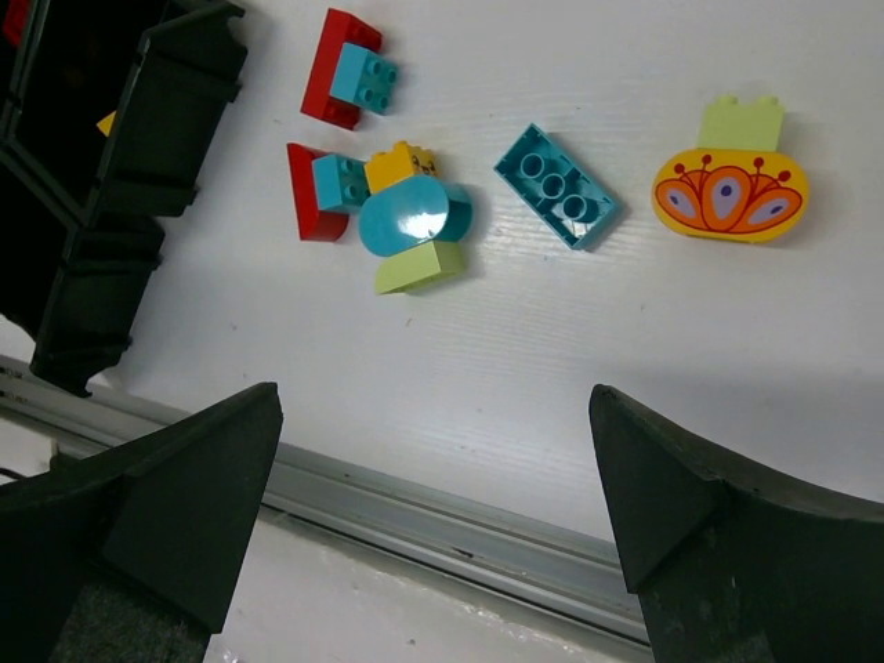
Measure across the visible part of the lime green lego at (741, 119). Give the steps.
Physical size ≈ 1.9 cm
Opposite edges: (740, 148), (742, 104)
Apparent size = √((742 − 740)² + (148 − 104)²) = 44 px
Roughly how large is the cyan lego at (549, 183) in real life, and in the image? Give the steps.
Physical size ≈ 6.7 cm
Opposite edges: (511, 148), (603, 232)
Apparent size = √((603 − 511)² + (232 − 148)²) = 125 px
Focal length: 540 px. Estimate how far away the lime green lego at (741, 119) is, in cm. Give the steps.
Distance = focal length × physical size ÷ apparent size = 540 × 1.9 ÷ 44 = 23.3 cm
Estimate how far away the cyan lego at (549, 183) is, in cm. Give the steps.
Distance = focal length × physical size ÷ apparent size = 540 × 6.7 ÷ 125 = 28.9 cm
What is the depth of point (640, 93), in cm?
27.8
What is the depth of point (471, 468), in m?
0.346
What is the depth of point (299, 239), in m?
0.391
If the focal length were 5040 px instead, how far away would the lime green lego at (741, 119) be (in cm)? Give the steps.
Distance = focal length × physical size ÷ apparent size = 5040 × 1.9 ÷ 44 = 217.6 cm
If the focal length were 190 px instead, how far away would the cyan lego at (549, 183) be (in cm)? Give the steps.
Distance = focal length × physical size ÷ apparent size = 190 × 6.7 ÷ 125 = 10.2 cm
